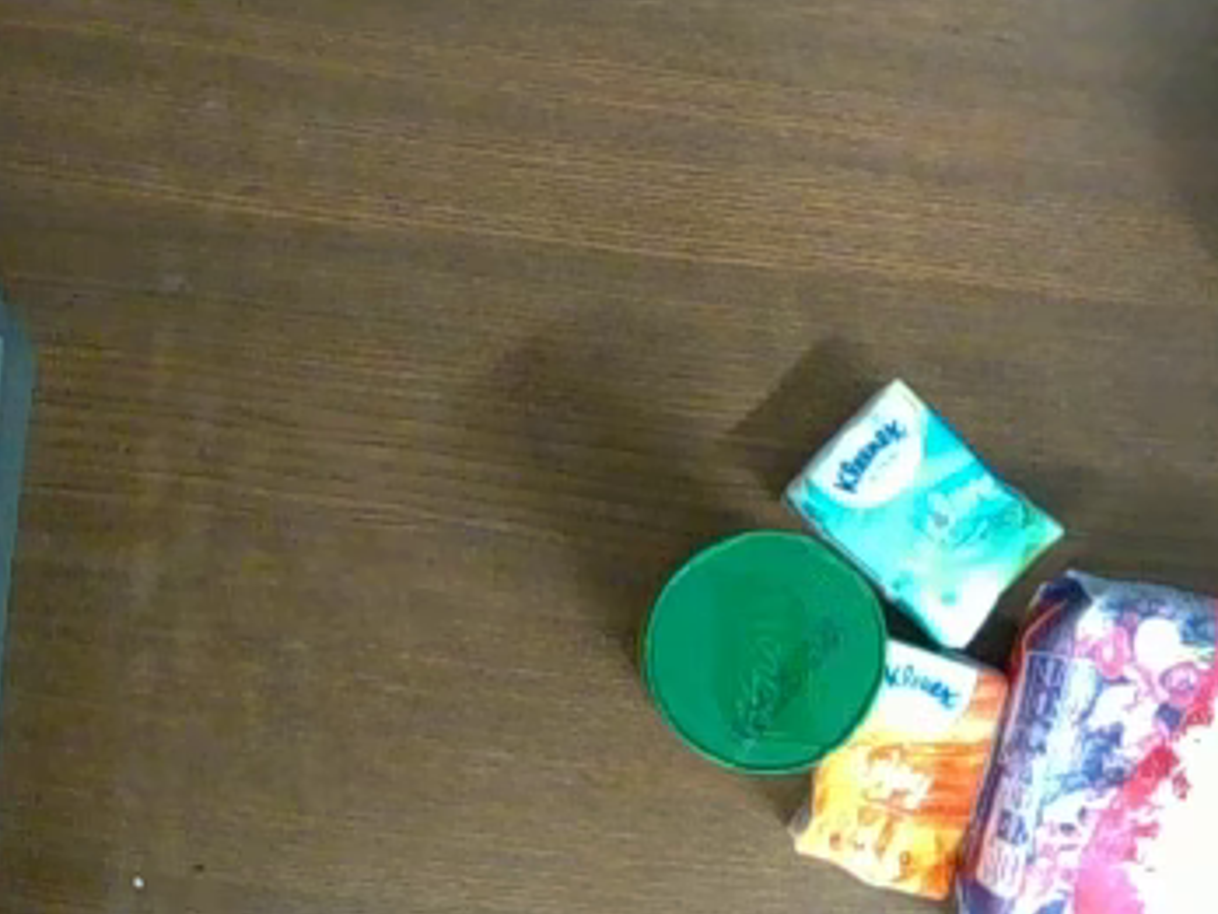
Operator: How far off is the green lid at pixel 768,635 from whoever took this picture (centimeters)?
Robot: About 31.0 centimeters
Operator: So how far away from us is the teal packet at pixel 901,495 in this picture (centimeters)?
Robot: About 36.0 centimeters
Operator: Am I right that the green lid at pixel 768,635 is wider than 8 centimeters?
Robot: No
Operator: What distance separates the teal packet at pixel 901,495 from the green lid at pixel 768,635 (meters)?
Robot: About 0.083 meters
